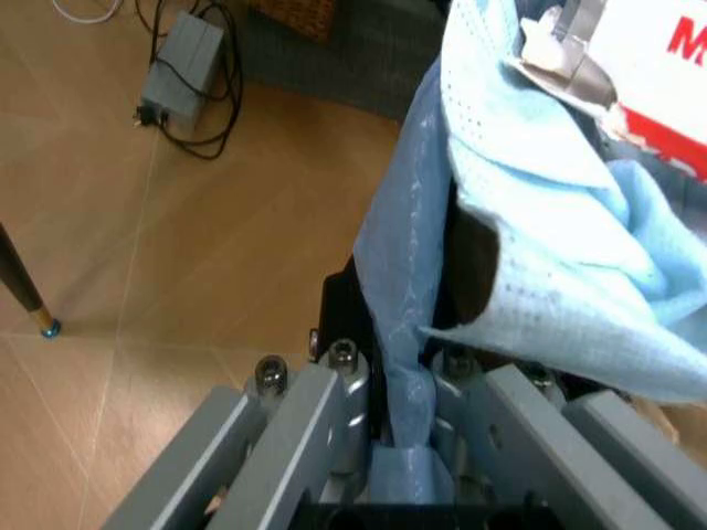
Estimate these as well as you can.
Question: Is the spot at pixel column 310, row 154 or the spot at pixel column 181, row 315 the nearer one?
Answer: The spot at pixel column 181, row 315 is closer to the camera.

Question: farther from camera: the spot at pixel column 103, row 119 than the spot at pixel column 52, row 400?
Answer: Yes.

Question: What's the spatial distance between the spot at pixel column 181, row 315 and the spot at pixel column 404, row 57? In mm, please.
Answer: It comes to 837 mm.

